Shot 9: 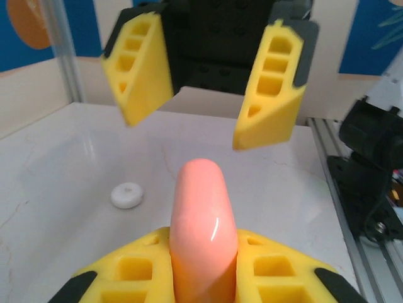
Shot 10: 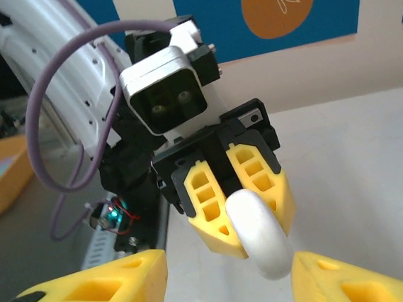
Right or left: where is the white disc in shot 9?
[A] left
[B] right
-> A
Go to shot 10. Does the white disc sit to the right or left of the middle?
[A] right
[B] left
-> A
